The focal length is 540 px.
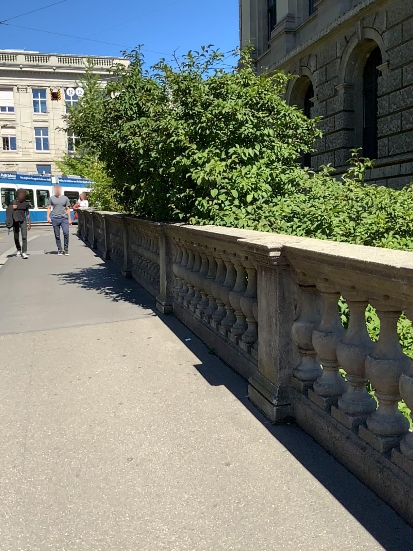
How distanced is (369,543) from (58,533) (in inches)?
48.8

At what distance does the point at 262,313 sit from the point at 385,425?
1.11 m

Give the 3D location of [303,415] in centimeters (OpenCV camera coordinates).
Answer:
(54, 78, 304)

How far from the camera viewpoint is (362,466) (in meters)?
2.49

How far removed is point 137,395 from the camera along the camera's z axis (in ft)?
12.2

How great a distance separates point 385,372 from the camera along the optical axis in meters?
2.41

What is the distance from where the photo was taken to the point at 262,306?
3.35 metres

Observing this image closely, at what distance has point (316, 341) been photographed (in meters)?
2.88

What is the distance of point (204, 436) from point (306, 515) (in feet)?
2.95

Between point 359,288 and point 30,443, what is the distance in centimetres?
199

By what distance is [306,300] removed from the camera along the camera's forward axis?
3.17 m

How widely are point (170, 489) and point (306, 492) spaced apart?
0.61m

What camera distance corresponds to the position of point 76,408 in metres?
3.54

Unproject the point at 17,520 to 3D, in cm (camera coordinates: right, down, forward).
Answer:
(-81, 106, 232)

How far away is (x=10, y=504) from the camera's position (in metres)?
2.43

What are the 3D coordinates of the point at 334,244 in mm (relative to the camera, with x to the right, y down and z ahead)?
(612, -147, 2627)

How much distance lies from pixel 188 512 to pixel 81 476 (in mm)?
631

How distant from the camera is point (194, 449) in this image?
9.54ft
